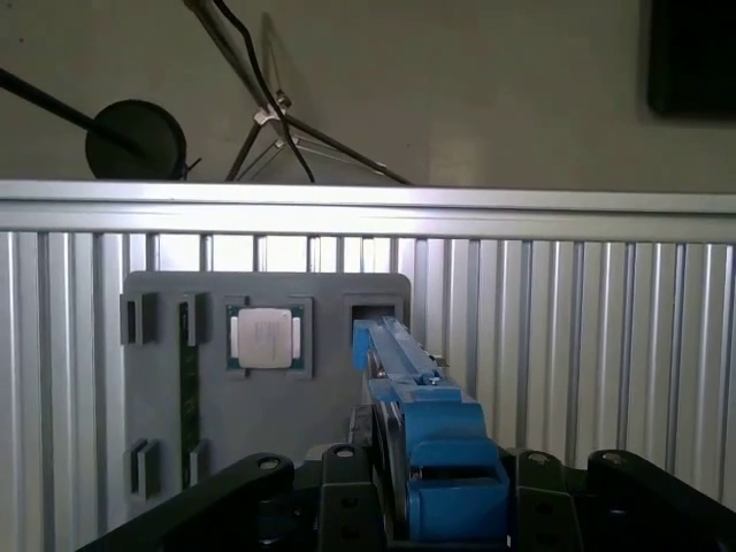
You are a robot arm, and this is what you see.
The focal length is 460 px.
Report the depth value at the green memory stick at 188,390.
Its depth is about 0.317 m.
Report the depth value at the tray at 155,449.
Its depth is about 0.312 m.
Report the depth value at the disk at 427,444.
Its depth is about 0.109 m.
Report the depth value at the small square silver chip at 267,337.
Its depth is about 0.324 m.
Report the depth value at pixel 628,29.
Its depth is about 1.215 m.
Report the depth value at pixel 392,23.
Its depth is about 1.186 m.
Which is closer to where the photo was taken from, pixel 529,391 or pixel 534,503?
Pixel 534,503 is the nearer one.
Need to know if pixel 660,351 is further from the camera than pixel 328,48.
No.
